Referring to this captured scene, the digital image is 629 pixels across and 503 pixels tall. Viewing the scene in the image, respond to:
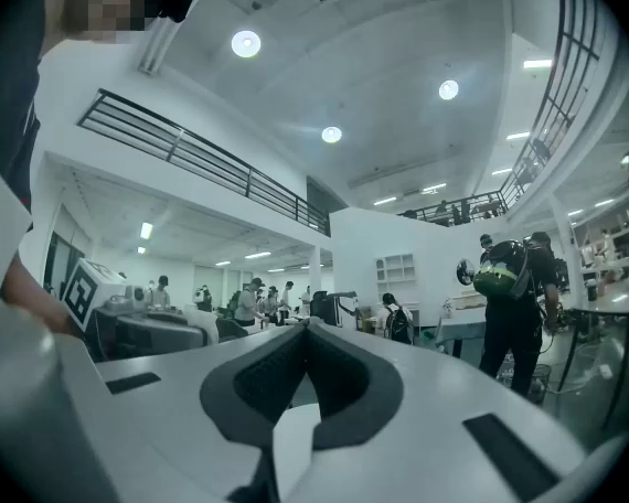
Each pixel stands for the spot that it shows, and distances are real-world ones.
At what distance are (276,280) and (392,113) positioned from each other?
10027mm

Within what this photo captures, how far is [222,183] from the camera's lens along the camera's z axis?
13.040ft

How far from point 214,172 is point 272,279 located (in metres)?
6.787

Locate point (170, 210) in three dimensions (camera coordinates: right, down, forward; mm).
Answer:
(-4165, -1146, 3754)

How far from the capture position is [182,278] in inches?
269.43

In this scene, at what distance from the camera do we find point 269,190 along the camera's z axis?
5310mm

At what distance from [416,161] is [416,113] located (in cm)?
324.6

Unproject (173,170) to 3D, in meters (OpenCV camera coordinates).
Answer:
(-3.207, -1.820, 2.798)

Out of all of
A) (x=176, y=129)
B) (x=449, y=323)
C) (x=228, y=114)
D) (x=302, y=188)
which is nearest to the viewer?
(x=449, y=323)

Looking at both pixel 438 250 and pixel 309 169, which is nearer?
pixel 438 250

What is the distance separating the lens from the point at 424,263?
5.268 metres

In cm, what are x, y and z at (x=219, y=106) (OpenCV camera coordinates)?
(-316.9, -487.0, 389.7)

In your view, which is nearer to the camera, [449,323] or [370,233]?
[449,323]

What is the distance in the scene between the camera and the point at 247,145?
4.771 meters

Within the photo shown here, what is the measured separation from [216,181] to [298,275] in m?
6.186

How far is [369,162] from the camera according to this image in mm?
8068

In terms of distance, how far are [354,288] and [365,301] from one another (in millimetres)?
653

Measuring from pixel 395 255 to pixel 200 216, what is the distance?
6629 millimetres

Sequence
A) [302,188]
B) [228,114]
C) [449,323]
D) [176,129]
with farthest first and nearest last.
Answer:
1. [302,188]
2. [228,114]
3. [176,129]
4. [449,323]

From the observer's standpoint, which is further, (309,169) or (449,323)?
(309,169)

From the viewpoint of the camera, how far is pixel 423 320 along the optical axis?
15.934ft

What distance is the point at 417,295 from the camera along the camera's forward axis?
5128 mm

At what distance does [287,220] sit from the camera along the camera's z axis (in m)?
5.450
